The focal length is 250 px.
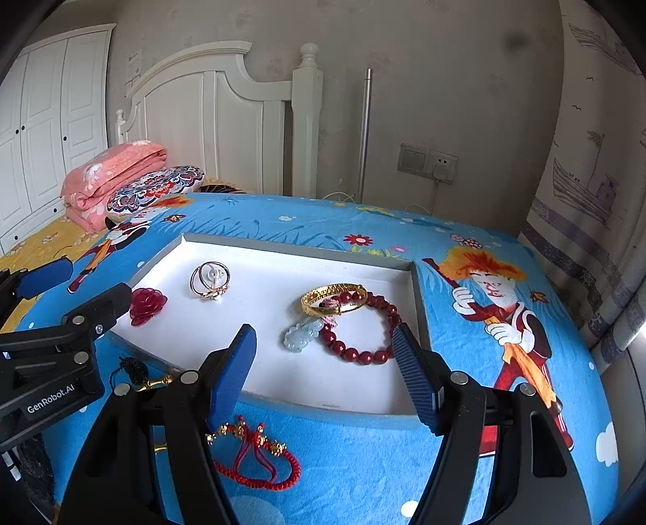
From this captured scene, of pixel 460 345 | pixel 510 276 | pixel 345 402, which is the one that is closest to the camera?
pixel 345 402

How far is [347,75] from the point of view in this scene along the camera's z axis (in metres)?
0.599

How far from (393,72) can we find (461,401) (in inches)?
31.34

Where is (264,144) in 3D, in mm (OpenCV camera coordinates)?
(-212, -431, 782)

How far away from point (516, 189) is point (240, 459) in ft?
2.797

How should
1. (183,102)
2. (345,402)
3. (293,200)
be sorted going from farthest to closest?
(183,102)
(293,200)
(345,402)

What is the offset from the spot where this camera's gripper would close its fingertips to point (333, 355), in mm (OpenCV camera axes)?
(6, 35, 65)

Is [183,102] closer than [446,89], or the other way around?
[446,89]

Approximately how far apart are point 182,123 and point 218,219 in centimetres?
88.3

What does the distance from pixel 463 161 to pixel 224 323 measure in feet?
2.396

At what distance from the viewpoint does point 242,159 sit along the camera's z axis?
33.46 inches

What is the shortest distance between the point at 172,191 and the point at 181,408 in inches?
29.52

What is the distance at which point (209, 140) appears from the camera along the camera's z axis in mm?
860

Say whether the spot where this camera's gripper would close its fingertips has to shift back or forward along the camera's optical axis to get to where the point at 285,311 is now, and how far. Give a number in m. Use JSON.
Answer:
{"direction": "forward", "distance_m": 0.103}

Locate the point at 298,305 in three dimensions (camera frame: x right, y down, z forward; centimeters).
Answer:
(-2.6, 3.7, 23.9)

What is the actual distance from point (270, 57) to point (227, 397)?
3.209 feet

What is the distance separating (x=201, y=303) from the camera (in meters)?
0.232

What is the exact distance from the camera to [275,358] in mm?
191

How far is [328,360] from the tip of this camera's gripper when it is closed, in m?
0.073

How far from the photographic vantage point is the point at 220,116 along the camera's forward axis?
2.563 ft

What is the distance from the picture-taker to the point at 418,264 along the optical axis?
315 millimetres

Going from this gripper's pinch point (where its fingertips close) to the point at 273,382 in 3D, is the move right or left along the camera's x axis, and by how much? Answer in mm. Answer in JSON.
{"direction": "left", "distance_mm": 40}

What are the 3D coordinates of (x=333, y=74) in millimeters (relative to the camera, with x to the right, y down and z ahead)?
(28, -604, 610)

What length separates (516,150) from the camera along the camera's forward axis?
506 millimetres

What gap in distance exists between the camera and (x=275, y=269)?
27.5 cm

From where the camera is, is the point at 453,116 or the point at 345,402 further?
the point at 453,116

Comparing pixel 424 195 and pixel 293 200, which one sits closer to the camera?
pixel 293 200
